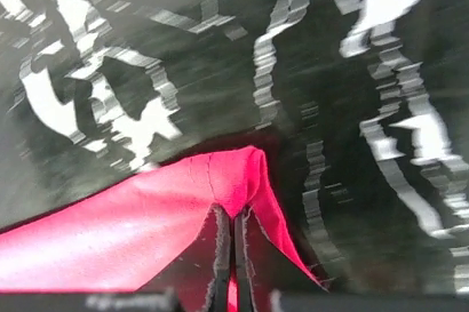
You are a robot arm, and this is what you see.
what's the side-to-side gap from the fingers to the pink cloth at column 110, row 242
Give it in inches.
1.8 left
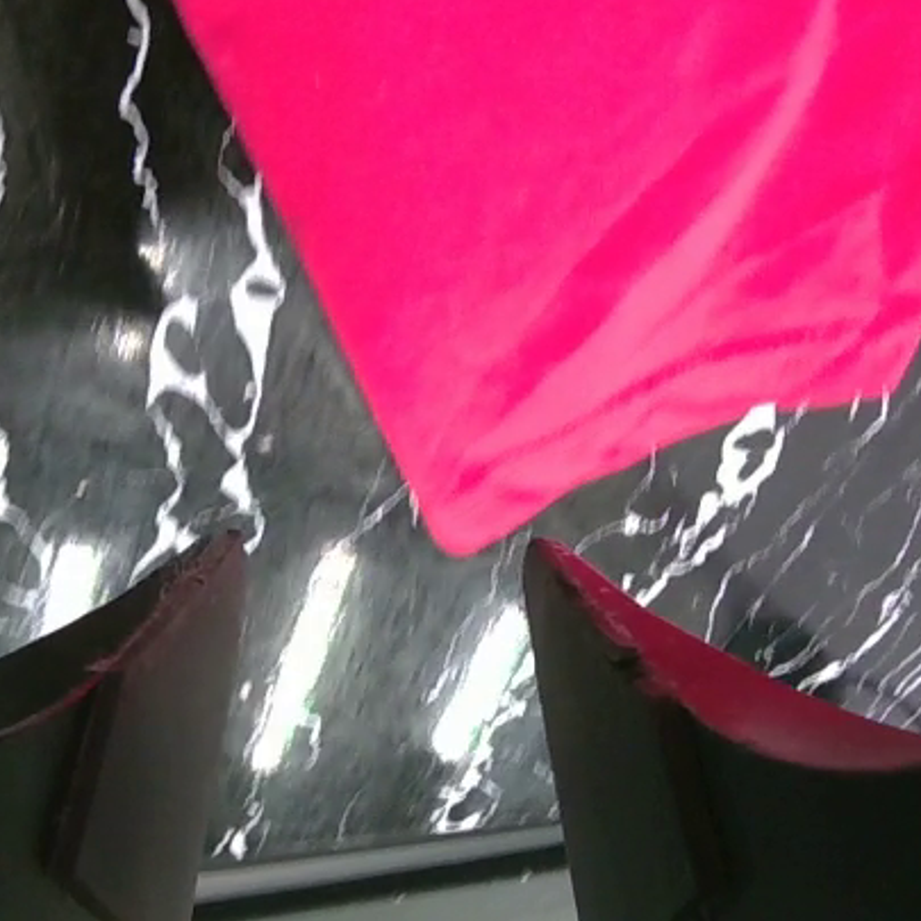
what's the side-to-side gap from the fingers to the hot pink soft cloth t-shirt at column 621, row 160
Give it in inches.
1.9 right
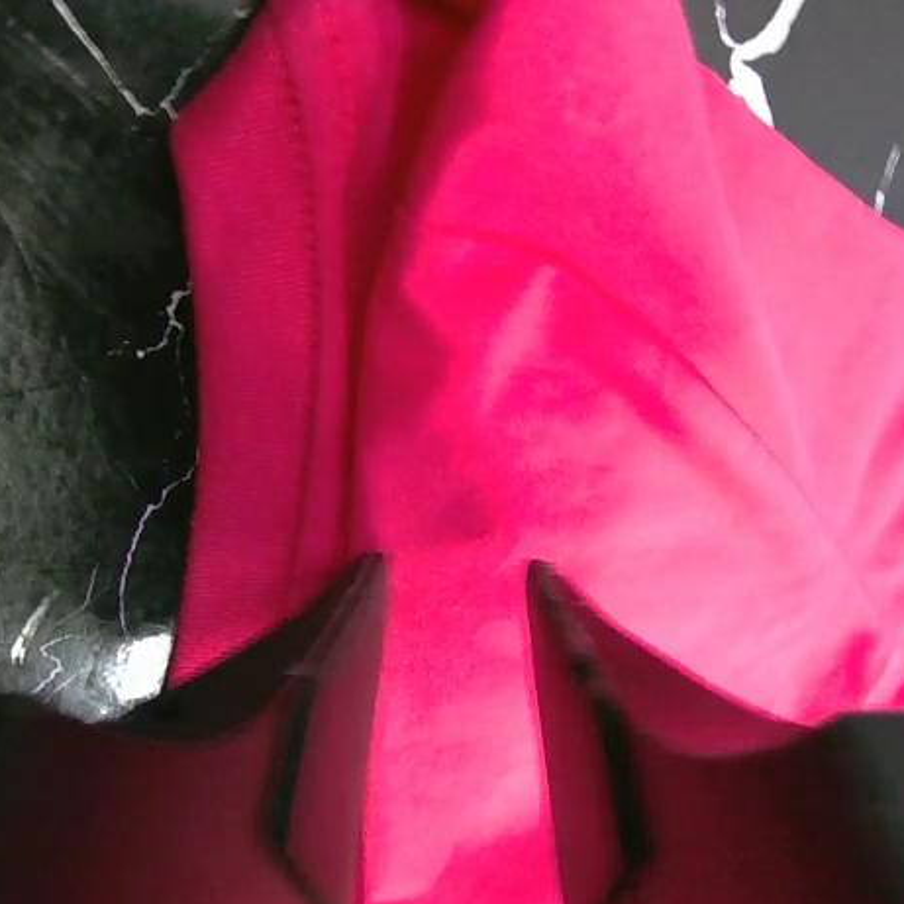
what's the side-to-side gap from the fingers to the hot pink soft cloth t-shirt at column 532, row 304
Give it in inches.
0.5 right
